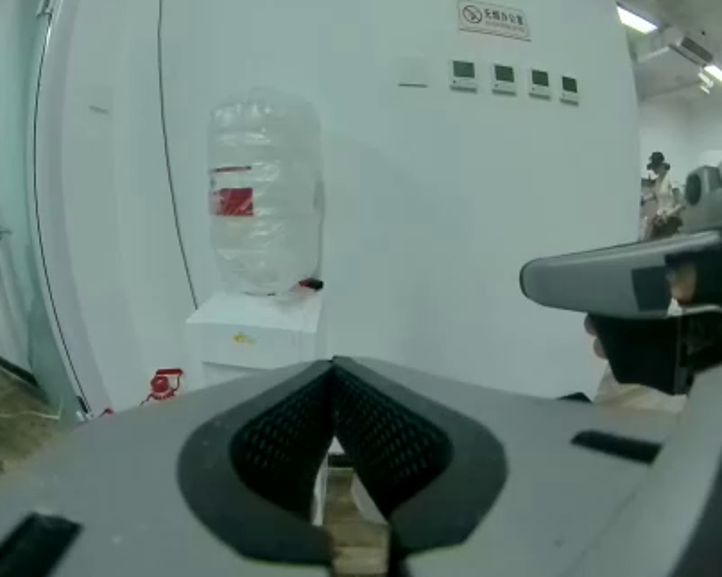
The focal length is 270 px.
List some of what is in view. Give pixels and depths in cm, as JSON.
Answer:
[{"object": "dispenser", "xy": [240, 328], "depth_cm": 54.4}]

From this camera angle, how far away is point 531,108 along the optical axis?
0.663m

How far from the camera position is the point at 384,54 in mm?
582

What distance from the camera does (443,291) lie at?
0.851 meters

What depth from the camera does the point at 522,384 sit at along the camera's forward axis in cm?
101.8

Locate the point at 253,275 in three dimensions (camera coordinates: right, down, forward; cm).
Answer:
(-22.3, -2.3, 53.9)

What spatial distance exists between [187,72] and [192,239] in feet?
1.732

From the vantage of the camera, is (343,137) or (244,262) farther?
(343,137)

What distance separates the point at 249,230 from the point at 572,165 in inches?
40.02

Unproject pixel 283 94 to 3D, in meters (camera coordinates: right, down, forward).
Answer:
(-0.160, -0.407, 0.457)

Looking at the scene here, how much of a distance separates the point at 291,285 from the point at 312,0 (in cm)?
82.6

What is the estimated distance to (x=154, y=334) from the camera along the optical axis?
0.832 meters

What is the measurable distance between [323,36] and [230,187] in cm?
54.0

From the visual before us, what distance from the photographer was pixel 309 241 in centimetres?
61.0

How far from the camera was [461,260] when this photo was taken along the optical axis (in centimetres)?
82.0

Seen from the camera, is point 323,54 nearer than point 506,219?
Yes

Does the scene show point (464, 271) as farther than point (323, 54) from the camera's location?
Yes

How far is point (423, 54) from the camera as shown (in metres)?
0.588
